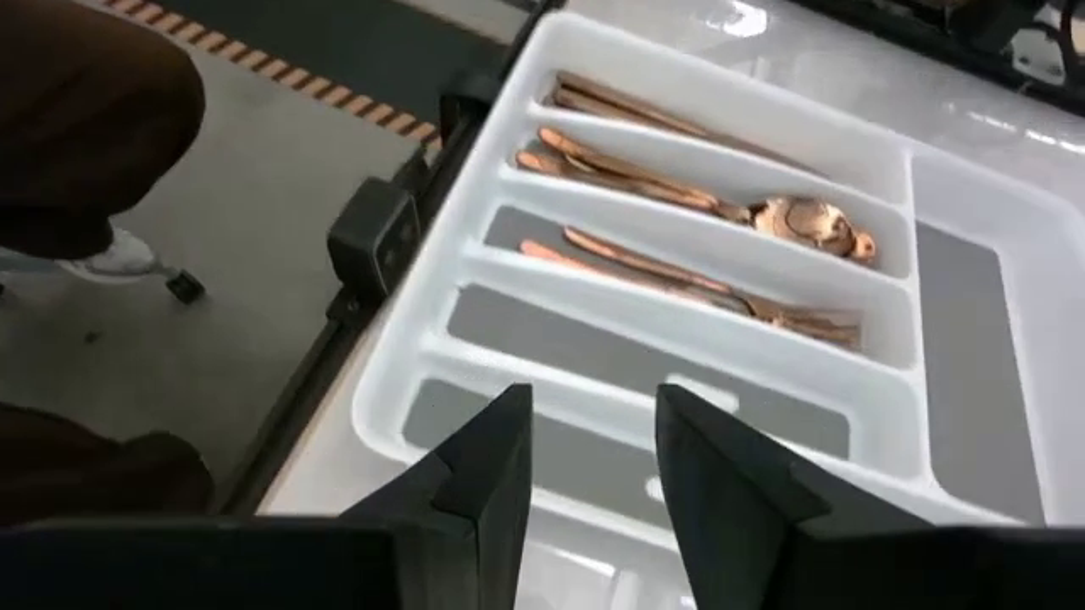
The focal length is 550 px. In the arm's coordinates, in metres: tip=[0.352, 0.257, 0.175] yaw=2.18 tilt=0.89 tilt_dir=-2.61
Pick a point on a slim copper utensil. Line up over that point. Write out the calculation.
Slim copper utensil: pixel (585, 95)
Going straight down, the gripper lands at: (527, 530)
Offset right in the picture ≈ 0.033 m
Offset up in the picture ≈ 0.277 m
Picture right, in the arm's axes = (cos(yaw), sin(yaw)) = (cos(2.18), sin(2.18)) = (-0.572, 0.820)
Picture up, in the arm's axes = (-sin(yaw), cos(yaw)) = (-0.820, -0.572)
Move = offset right × picture right + offset up × picture up = 0.033 × (-0.572, 0.820) + 0.277 × (-0.820, -0.572) = (-0.246, -0.131) m
New position = tip + move = (0.352, 0.257) + (-0.246, -0.131) = (0.106, 0.126) m
Length of the move = √((-0.246)² + (-0.131)²) = 0.279 m
Lined up before the move (within 0.02 m)? 0.279 ≥ 0.02, so no
